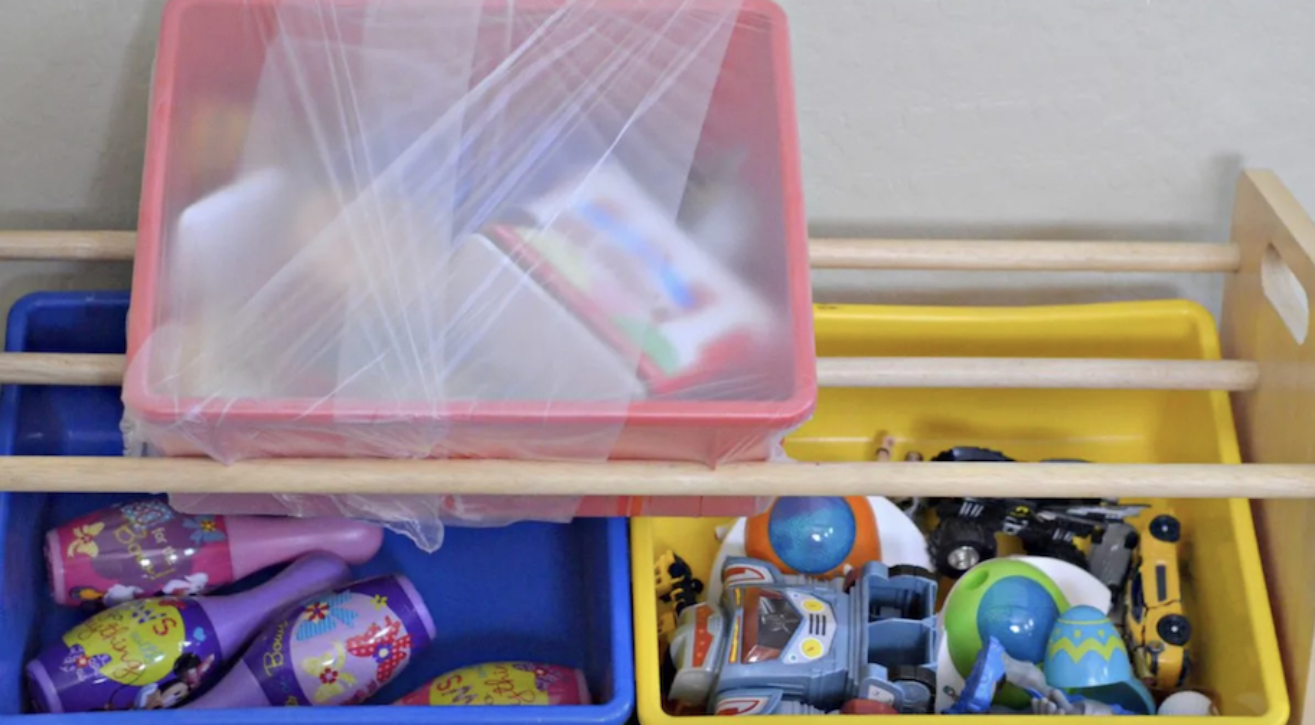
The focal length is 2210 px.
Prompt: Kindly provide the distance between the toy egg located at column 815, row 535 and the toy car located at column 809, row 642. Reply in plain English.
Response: Straight-line distance, the toy egg located at column 815, row 535 to the toy car located at column 809, row 642: 0.075m.

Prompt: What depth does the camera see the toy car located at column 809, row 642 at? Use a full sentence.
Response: In camera coordinates, the toy car located at column 809, row 642 has a depth of 1.027m.

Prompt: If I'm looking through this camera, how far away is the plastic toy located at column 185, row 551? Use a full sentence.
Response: From where the picture was taken, the plastic toy located at column 185, row 551 is about 1.044m away.

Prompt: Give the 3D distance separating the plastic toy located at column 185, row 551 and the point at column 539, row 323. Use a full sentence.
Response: The vector from the plastic toy located at column 185, row 551 to the point at column 539, row 323 has a length of 0.231m.

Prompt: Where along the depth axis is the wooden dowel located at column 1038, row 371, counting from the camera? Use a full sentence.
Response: The distance between the lens and the wooden dowel located at column 1038, row 371 is 1.027m.

